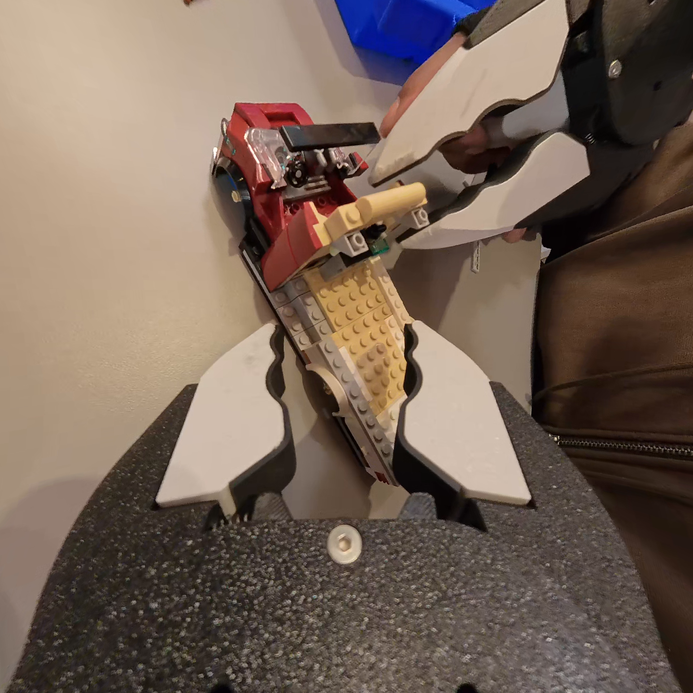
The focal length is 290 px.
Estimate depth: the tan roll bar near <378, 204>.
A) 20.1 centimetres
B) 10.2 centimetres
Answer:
B) 10.2 centimetres
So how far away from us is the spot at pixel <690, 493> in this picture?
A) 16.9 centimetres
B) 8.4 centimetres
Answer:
A) 16.9 centimetres
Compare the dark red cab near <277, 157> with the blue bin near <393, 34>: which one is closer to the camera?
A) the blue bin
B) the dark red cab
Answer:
B) the dark red cab
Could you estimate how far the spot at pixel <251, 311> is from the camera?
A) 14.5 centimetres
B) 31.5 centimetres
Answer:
A) 14.5 centimetres
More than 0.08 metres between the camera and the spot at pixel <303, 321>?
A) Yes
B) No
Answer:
A) Yes
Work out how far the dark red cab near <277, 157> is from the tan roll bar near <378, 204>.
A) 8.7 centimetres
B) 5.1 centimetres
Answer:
B) 5.1 centimetres
